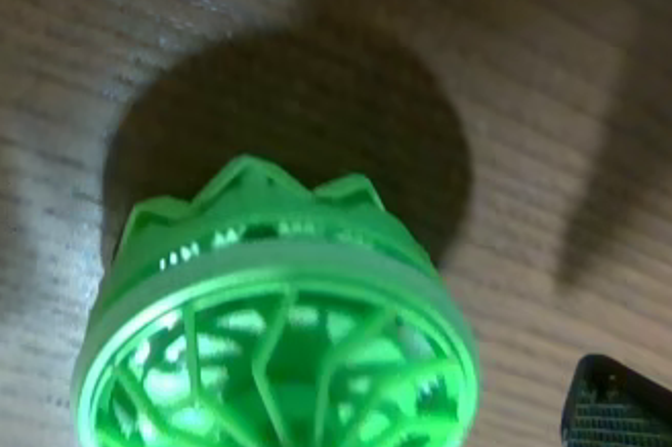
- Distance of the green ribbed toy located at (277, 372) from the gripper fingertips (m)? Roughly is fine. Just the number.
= 0.02
